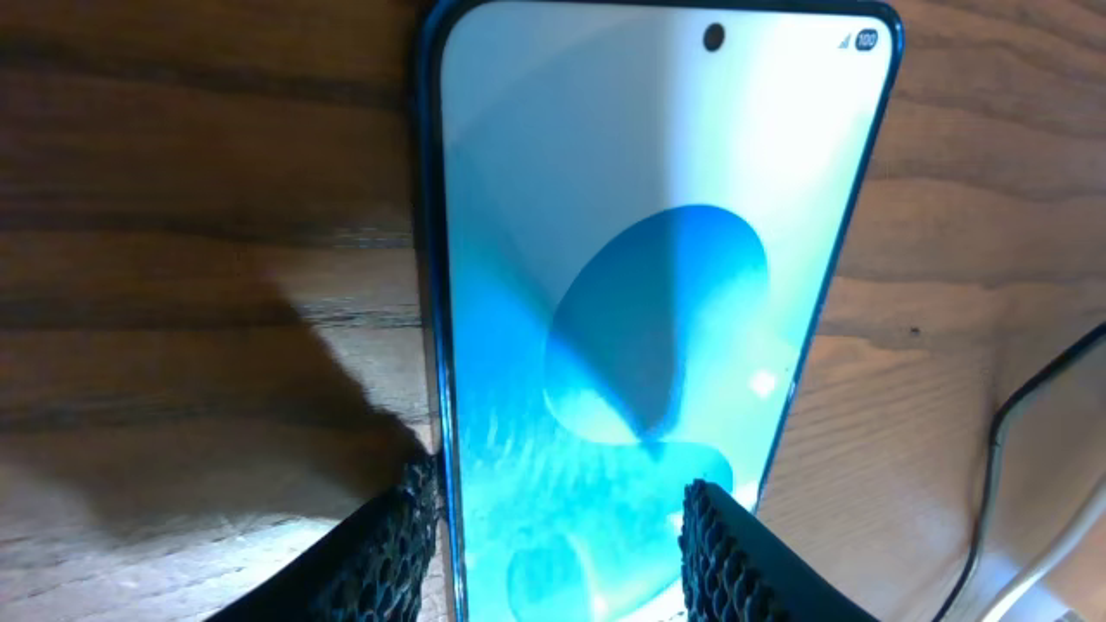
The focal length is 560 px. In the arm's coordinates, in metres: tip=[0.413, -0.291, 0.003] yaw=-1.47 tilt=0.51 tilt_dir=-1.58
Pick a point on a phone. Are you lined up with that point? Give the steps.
Phone: at (647, 130)
Spot straight below the gripper: (543, 497)
Gap right in the image ≈ 0.016 m
Gap up in the image ≈ 0.061 m
Image right, in the arm's axes = (cos(yaw), sin(yaw)) = (cos(-1.47), sin(-1.47)) = (0.101, -0.995)
Image up, in the arm's axes = (-sin(yaw), cos(yaw)) = (0.995, 0.101)
Move = gap right × image right + gap up × image up = 0.016 × (0.101, -0.995) + 0.061 × (0.995, 0.101) = (0.062, -0.010) m
Target = tip + move = (0.413, -0.291) + (0.062, -0.010) = (0.475, -0.301) m
Length of the move = √(0.062² + (-0.010)²) = 0.063 m
Lined up (within 0.02 m)? 0.063 ≥ 0.02, so no
